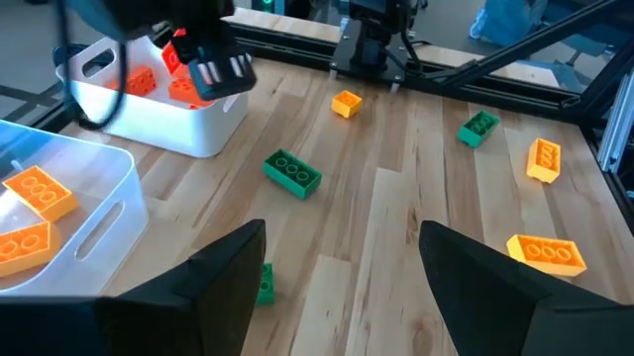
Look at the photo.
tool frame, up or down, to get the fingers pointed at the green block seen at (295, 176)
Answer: down
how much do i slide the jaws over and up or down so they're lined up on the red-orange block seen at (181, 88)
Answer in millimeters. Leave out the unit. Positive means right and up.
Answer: -205, +24
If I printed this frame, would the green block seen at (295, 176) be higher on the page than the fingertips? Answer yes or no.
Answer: yes
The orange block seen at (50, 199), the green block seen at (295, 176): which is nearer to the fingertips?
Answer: green block
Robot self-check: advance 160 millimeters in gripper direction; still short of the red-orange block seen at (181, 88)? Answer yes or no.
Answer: yes
